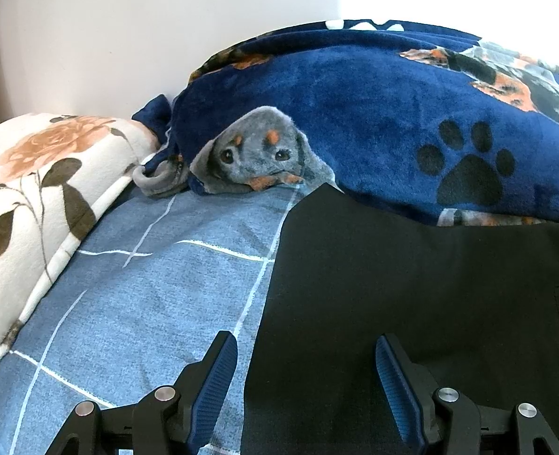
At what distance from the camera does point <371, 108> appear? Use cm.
18.2

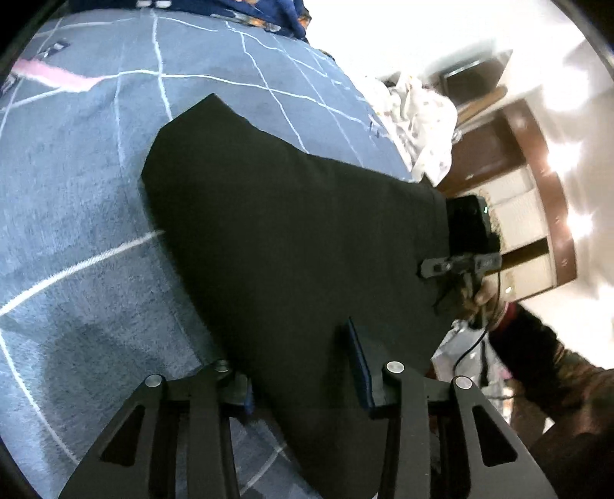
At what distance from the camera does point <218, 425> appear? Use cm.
5.0

